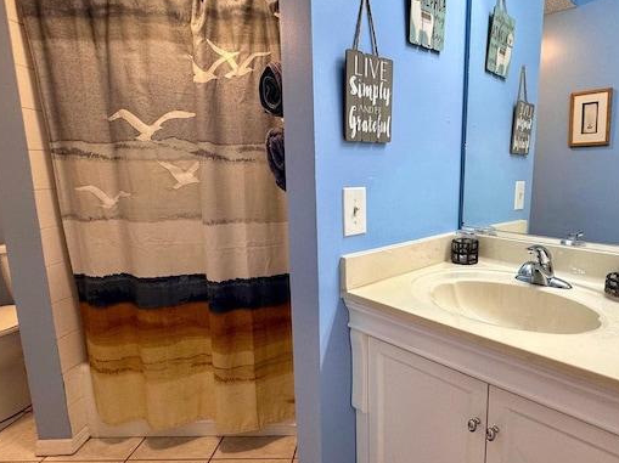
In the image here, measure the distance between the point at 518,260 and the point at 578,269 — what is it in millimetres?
165

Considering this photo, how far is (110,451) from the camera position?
1664 mm

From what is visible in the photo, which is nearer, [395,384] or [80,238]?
[395,384]

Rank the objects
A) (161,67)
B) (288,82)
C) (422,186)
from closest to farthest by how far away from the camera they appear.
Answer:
(288,82) → (422,186) → (161,67)

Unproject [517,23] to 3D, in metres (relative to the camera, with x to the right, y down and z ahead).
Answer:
(0.69, -0.70, 1.24)

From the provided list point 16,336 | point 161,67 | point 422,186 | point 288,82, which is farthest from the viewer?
point 16,336

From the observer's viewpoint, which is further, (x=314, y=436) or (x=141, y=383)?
(x=141, y=383)

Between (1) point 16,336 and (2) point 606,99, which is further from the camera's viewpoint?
(1) point 16,336

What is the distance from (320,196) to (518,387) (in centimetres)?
57

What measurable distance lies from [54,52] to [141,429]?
1.71 meters

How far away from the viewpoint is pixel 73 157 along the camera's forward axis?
4.87 ft

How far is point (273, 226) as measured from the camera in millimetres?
1587

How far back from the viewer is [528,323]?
1062mm

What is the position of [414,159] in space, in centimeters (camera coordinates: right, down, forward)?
(32, -22, 113)

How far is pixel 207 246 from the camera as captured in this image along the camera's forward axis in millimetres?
1532

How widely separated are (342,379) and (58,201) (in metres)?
1.36

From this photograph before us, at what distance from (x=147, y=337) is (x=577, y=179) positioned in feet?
5.65

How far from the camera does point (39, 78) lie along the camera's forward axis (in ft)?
4.59

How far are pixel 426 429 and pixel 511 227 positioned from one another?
74 cm

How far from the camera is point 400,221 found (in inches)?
44.3

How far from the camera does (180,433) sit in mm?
1767

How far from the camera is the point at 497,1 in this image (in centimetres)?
126

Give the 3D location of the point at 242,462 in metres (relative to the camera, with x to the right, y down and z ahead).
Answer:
(-0.29, 0.99, 1.61)
